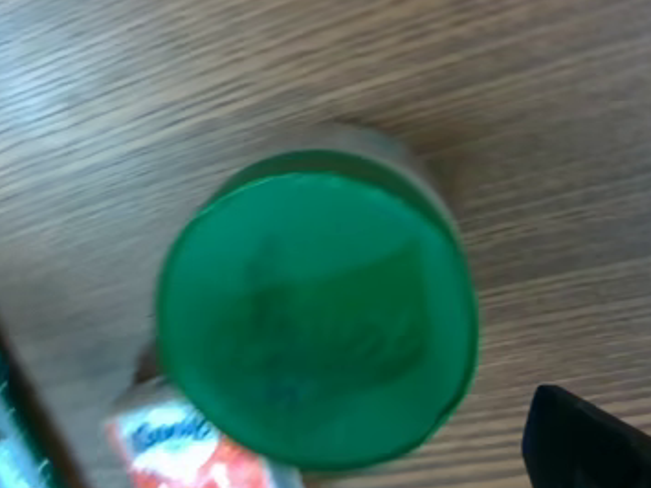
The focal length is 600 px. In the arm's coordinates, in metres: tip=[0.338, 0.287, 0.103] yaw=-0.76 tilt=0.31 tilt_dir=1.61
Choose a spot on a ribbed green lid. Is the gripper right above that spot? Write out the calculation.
Ribbed green lid: at (319, 299)
Spot straight below the gripper: (267, 339)
Offset right in the image: about 0.010 m
Offset up in the image: about 0.010 m
Image right, in the arm's axes = (cos(yaw), sin(yaw)) = (cos(-0.76), sin(-0.76)) = (0.725, -0.689)
Image up, in the arm's axes = (-sin(yaw), cos(yaw)) = (0.689, 0.725)
Move = offset right * image right + offset up * image up = 0.010 * (0.725, -0.689) + 0.010 * (0.689, 0.725) = (0.014, 0.000) m
New position = tip + move = (0.338, 0.287) + (0.014, 0.000) = (0.352, 0.287) m
Distance to move = sqrt(0.014^2 + 0.000^2) = 0.014 m
Lined up (within 0.02 m)? 0.014 < 0.02, so yes
